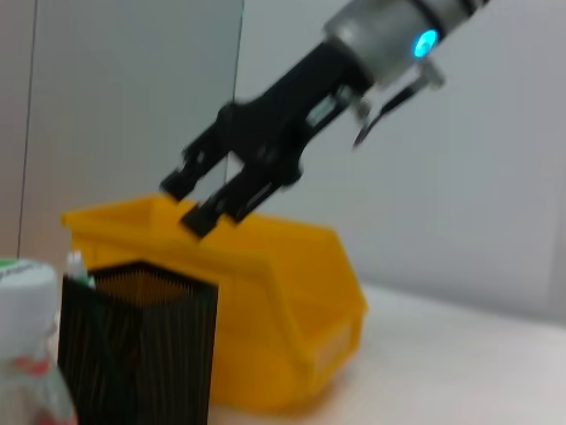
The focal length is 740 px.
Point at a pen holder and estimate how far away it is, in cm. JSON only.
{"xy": [135, 333], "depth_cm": 42.2}
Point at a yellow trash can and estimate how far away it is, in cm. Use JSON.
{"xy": [273, 322], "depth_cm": 51.1}
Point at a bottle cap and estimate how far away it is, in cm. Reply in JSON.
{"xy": [6, 298], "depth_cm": 22.4}
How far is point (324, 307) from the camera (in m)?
0.61
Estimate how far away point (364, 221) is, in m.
0.92
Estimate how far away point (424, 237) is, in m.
0.89
